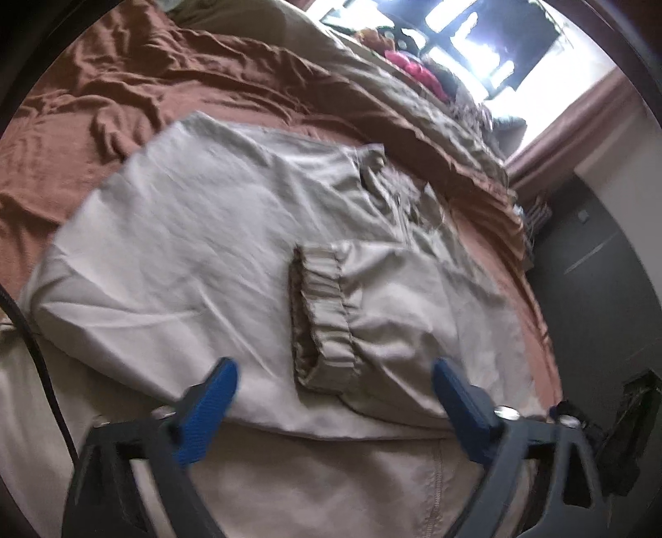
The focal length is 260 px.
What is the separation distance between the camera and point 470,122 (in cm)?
114.7

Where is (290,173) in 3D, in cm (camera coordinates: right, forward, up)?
(-4.5, 25.1, 12.1)

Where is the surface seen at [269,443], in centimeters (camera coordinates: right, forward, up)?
(-3.5, 11.9, -8.8)

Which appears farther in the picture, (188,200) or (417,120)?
(417,120)

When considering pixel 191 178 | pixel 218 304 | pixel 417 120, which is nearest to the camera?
pixel 218 304

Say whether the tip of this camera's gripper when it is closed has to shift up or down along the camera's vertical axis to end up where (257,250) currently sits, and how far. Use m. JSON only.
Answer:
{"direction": "up", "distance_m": 0.061}

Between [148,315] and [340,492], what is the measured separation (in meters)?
0.16

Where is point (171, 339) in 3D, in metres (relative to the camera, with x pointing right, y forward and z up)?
(-0.086, 0.113, -0.028)

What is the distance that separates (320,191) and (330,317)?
0.15 meters

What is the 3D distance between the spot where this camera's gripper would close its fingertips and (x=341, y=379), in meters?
0.03

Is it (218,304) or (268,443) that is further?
(218,304)

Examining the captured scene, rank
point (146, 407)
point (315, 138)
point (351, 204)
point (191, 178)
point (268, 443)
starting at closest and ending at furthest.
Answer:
1. point (146, 407)
2. point (268, 443)
3. point (191, 178)
4. point (351, 204)
5. point (315, 138)

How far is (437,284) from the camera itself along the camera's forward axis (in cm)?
27.5

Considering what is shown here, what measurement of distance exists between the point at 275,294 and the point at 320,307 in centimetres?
3.3

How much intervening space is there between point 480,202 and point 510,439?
27.27 inches

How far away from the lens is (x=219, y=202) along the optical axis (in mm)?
185

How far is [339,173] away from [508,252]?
57.3cm

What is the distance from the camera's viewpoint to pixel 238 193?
201mm

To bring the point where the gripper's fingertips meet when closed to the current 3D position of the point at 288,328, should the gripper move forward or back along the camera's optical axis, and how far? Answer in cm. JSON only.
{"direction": "forward", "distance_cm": 3.6}

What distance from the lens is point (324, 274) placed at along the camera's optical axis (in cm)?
18.8

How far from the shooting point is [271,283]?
17.7 centimetres

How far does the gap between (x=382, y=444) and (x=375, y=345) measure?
72 mm

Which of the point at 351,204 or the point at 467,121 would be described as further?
the point at 467,121

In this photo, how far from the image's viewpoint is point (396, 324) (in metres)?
0.19

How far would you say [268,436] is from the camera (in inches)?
4.75

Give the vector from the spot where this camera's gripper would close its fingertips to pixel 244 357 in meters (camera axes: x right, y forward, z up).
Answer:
(-0.050, 0.005, -0.007)

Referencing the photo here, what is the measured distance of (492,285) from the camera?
17.29 inches
